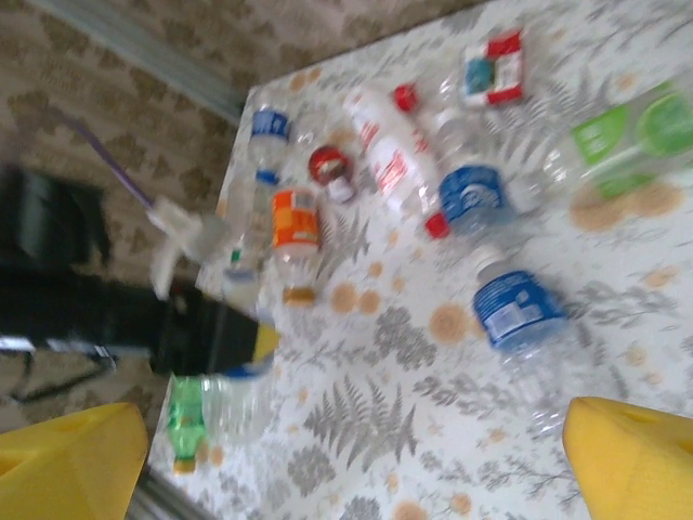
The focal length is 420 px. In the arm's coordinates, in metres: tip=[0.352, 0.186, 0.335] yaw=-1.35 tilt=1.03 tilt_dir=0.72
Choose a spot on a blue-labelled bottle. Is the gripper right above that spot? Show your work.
Blue-labelled bottle: at (533, 336)
Where the gripper would land: (613, 432)
Gap right in the image ≈ -0.030 m
Gap up in the image ≈ 0.070 m
Image right, in the arm's axes = (cos(yaw), sin(yaw)) = (cos(-1.35), sin(-1.35)) = (0.219, -0.976)
Image up, in the arm's axes = (-sin(yaw), cos(yaw)) = (0.976, 0.219)
Move = gap right × image right + gap up × image up = -0.030 × (0.219, -0.976) + 0.070 × (0.976, 0.219) = (0.062, 0.045) m
Target = tip + move = (0.352, 0.186) + (0.062, 0.045) = (0.414, 0.231) m
Length of the move = √(0.062² + 0.045²) = 0.077 m
Lined up (within 0.02 m)? 0.077 ≥ 0.02, so no
